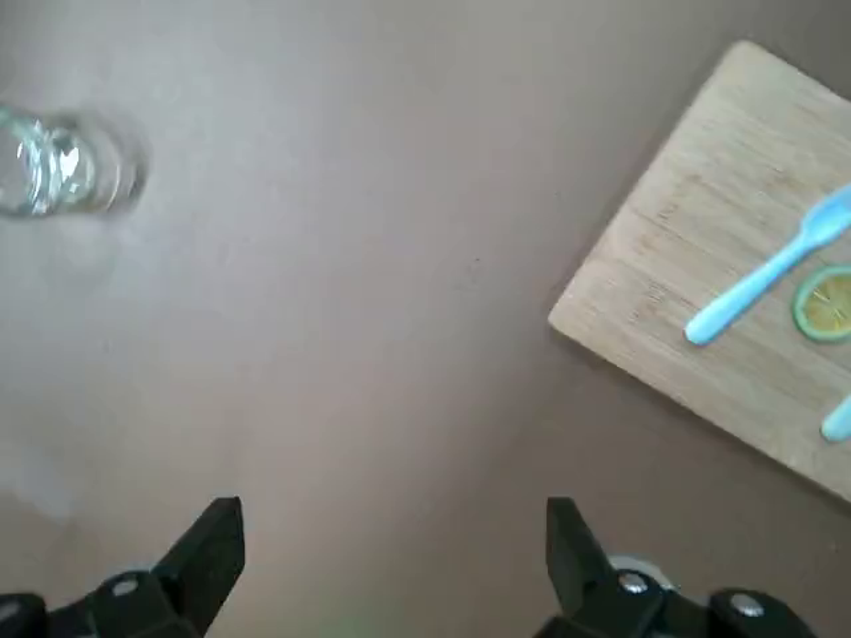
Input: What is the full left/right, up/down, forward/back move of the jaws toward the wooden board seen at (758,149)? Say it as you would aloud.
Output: right by ten inches, then up by six inches, then forward by nine inches
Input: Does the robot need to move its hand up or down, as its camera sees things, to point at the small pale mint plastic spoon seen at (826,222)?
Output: up
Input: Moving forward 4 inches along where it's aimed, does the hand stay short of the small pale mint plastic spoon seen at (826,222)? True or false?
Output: true
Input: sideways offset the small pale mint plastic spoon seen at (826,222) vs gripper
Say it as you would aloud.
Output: right by twelve inches
